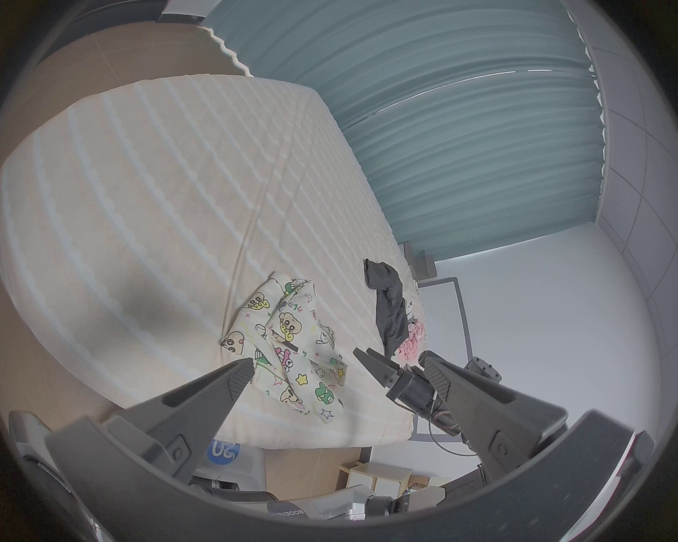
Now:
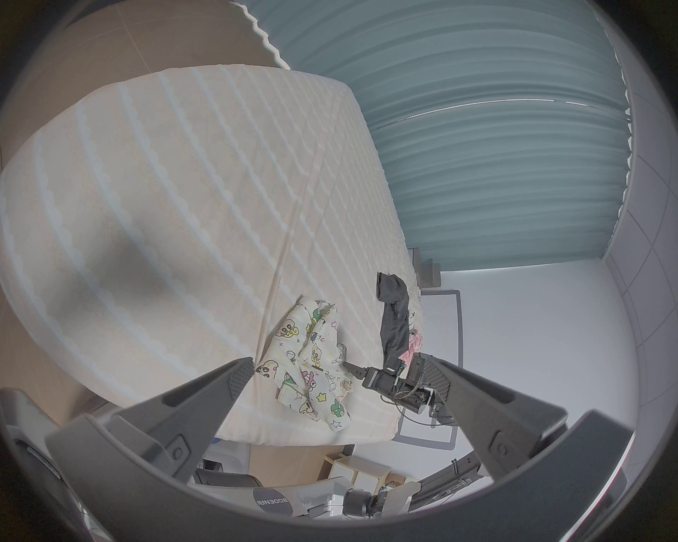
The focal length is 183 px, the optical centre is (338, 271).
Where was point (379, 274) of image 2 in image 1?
[366, 261]
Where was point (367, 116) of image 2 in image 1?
[338, 116]
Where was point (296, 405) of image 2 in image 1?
[276, 392]
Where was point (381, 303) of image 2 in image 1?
[373, 290]
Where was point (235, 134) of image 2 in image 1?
[200, 127]
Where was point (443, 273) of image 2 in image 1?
[437, 263]
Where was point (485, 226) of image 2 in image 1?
[471, 207]
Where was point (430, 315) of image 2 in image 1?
[430, 305]
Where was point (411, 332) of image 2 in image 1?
[411, 322]
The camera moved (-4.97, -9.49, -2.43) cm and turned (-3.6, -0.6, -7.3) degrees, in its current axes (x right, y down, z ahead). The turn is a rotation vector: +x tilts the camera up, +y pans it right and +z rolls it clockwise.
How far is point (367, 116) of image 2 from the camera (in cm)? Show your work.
Same point in image 1: (338, 116)
Lens distortion: too large to triangulate
Depth ≈ 107.0 cm
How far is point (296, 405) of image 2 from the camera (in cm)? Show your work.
Same point in image 1: (276, 392)
Lens distortion: too large to triangulate
Depth ≈ 32.9 cm
